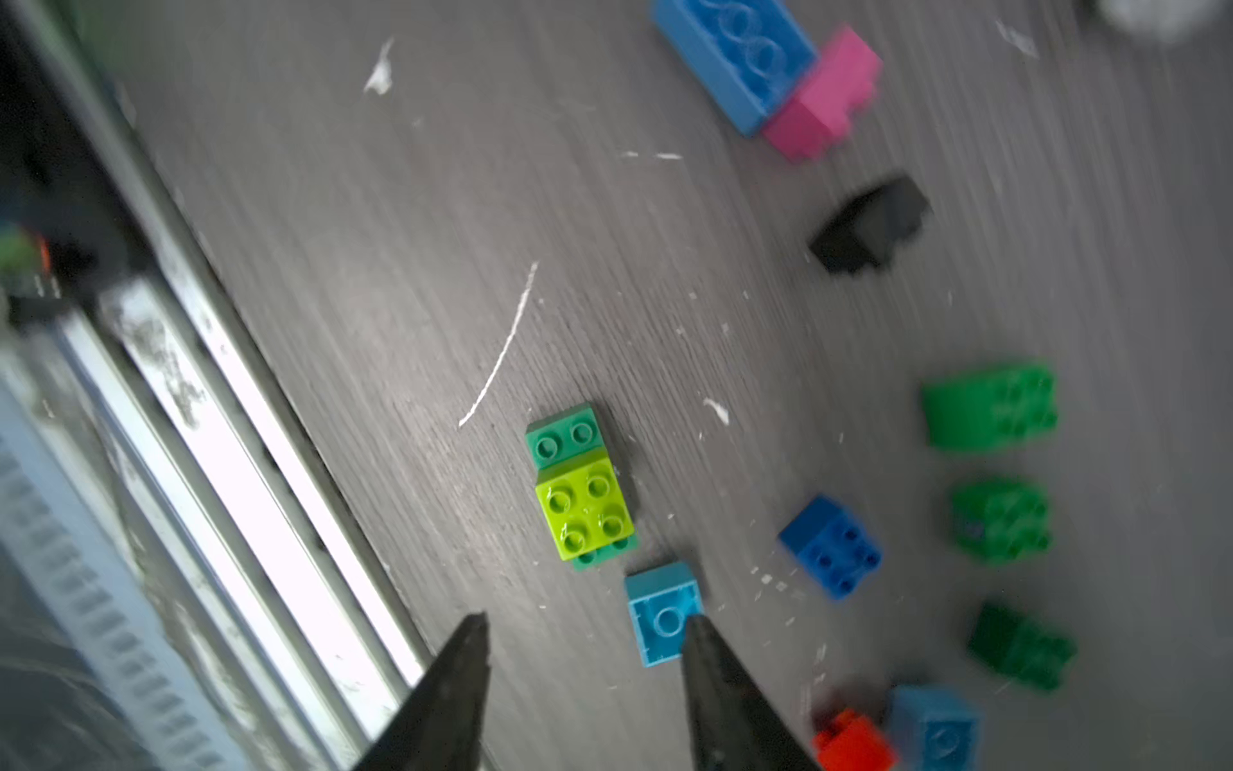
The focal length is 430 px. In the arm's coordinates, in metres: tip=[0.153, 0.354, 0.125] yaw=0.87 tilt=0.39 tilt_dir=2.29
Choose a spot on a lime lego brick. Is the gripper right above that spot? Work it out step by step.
Lime lego brick: pixel (580, 496)
Going straight down, the gripper lands at: (585, 510)
Offset right in the picture ≈ -0.002 m
Offset up in the picture ≈ 0.005 m
Picture right, in the arm's axes = (cos(yaw), sin(yaw)) = (cos(0.87), sin(0.87)) = (0.645, 0.764)
Picture up, in the arm's axes = (-sin(yaw), cos(yaw)) = (-0.764, 0.645)
Move = offset right × picture right + offset up × picture up = -0.002 × (0.645, 0.764) + 0.005 × (-0.764, 0.645) = (-0.005, 0.002) m
New position = tip + move = (0.153, 0.354) + (-0.005, 0.002) = (0.148, 0.356) m
Distance to move = √((-0.005)² + 0.002²) = 0.005 m
Lined up (within 0.02 m)? 0.005 < 0.02, so yes
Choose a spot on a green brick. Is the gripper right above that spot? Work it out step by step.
Green brick: pixel (986, 410)
Going straight down, the gripper lands at: (585, 510)
Offset right in the picture ≈ 0.187 m
Offset up in the picture ≈ 0.035 m
Picture right, in the arm's axes = (cos(yaw), sin(yaw)) = (cos(0.87), sin(0.87)) = (0.645, 0.764)
Picture up, in the arm's axes = (-sin(yaw), cos(yaw)) = (-0.764, 0.645)
Move = offset right × picture right + offset up × picture up = 0.187 × (0.645, 0.764) + 0.035 × (-0.764, 0.645) = (0.094, 0.165) m
New position = tip + move = (0.153, 0.354) + (0.094, 0.165) = (0.247, 0.519) m
Distance to move = √(0.094² + 0.165²) = 0.190 m
Lined up (within 0.02 m)? 0.190 ≥ 0.02, so no
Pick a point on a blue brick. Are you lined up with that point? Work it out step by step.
Blue brick: pixel (824, 536)
Going straight down, the gripper lands at: (585, 510)
Offset right in the picture ≈ 0.112 m
Offset up in the picture ≈ -0.022 m
Picture right, in the arm's axes = (cos(yaw), sin(yaw)) = (cos(0.87), sin(0.87)) = (0.645, 0.764)
Picture up, in the arm's axes = (-sin(yaw), cos(yaw)) = (-0.764, 0.645)
Move = offset right × picture right + offset up × picture up = 0.112 × (0.645, 0.764) + (-0.022) × (-0.764, 0.645) = (0.089, 0.071) m
New position = tip + move = (0.153, 0.354) + (0.089, 0.071) = (0.242, 0.425) m
Distance to move = √(0.089² + 0.071²) = 0.114 m
Lined up (within 0.02 m)? 0.114 ≥ 0.02, so no
